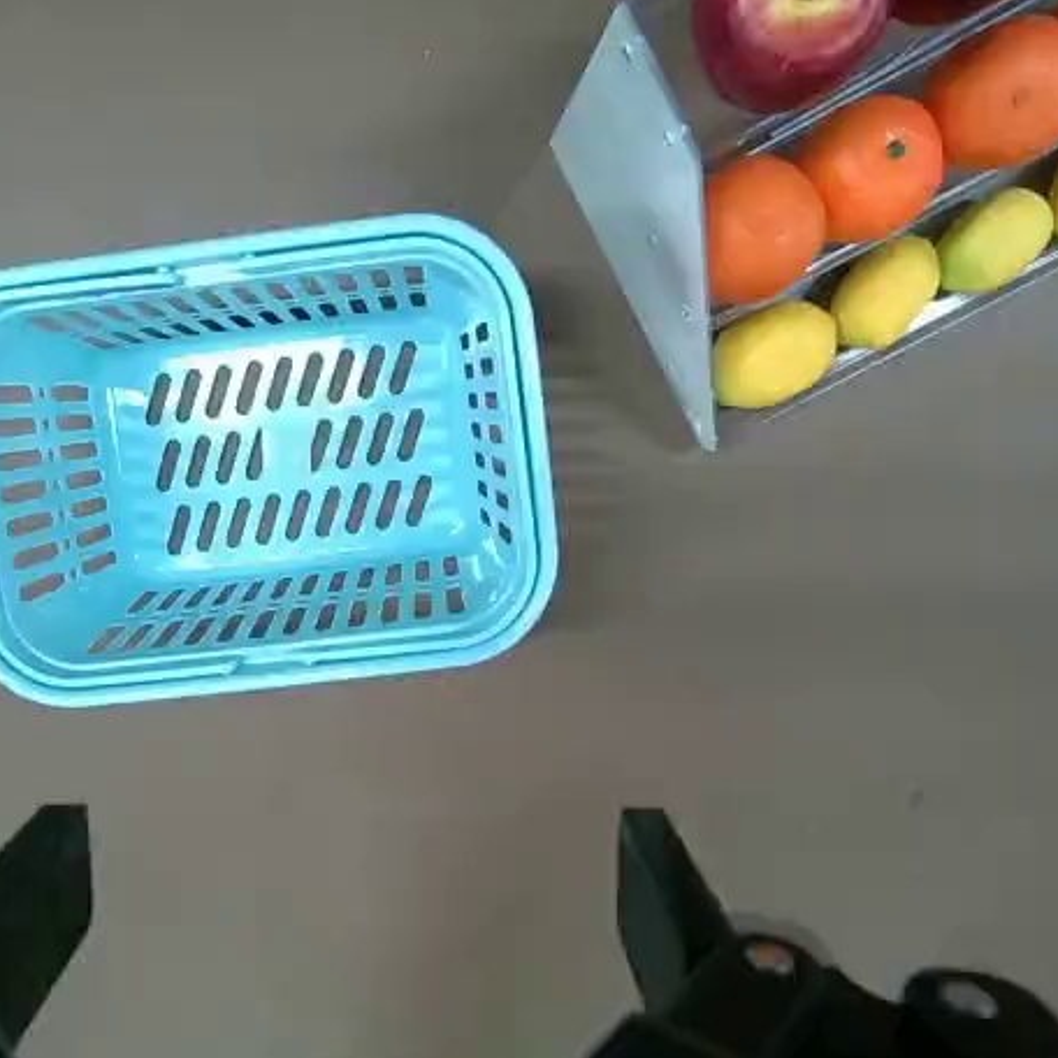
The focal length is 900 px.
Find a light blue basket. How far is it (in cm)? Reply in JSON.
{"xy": [230, 465], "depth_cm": 64.4}
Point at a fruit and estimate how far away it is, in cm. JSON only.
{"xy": [783, 29], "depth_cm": 36.2}
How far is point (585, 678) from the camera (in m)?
0.662
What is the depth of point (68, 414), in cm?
58.9
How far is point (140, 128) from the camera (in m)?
0.614
